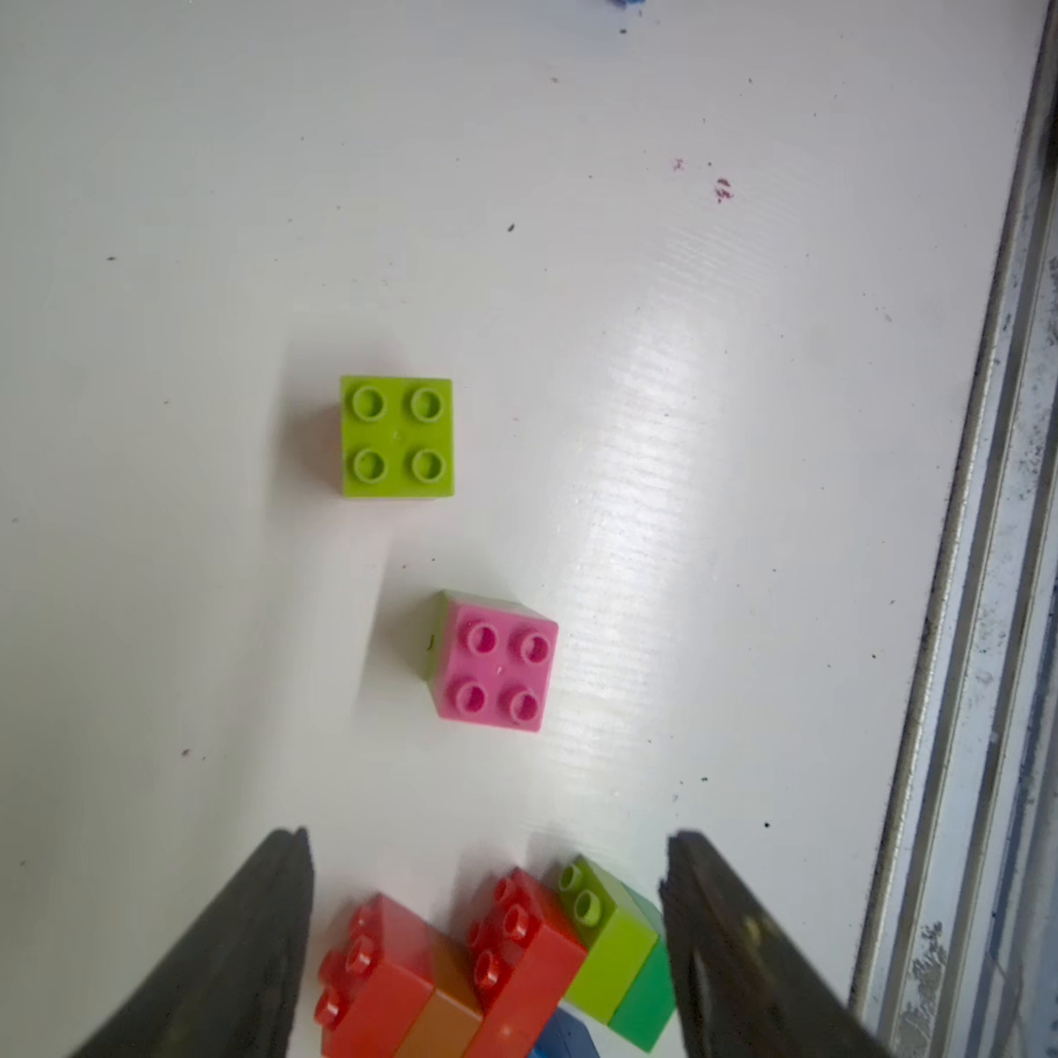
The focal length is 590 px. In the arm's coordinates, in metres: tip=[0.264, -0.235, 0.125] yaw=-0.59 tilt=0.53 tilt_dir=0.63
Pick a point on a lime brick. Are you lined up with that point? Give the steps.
Lime brick: at (397, 436)
Going straight down, the gripper lands at: (422, 690)
Gap right in the image ~ -0.011 m
Gap up in the image ~ 0.076 m
Image right, in the arm's axes = (cos(yaw), sin(yaw)) = (cos(-0.59), sin(-0.59)) = (0.831, -0.556)
Image up, in the arm's axes = (-sin(yaw), cos(yaw)) = (0.556, 0.831)
Move = gap right * image right + gap up * image up = -0.011 * (0.831, -0.556) + 0.076 * (0.556, 0.831) = (0.033, 0.069) m
New position = tip + move = (0.264, -0.235) + (0.033, 0.069) = (0.297, -0.166) m
Length of the move = sqrt(0.033**2 + 0.069**2) = 0.076 m
Lined up (within 0.02 m)? 0.076 >= 0.02, so no
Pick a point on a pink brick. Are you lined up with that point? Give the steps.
Pink brick: at (495, 663)
Going straight down, the gripper lands at: (422, 690)
Gap right in the image ~ 0.017 m
Gap up in the image ~ 0.015 m
Image right, in the arm's axes = (cos(yaw), sin(yaw)) = (cos(-0.59), sin(-0.59)) = (0.831, -0.556)
Image up, in the arm's axes = (-sin(yaw), cos(yaw)) = (0.556, 0.831)
Move = gap right * image right + gap up * image up = 0.017 * (0.831, -0.556) + 0.015 * (0.556, 0.831) = (0.022, 0.003) m
New position = tip + move = (0.264, -0.235) + (0.022, 0.003) = (0.286, -0.232) m
Length of the move = sqrt(0.022**2 + 0.003**2) = 0.022 m
Lined up (within 0.02 m)? 0.022 >= 0.02, so no
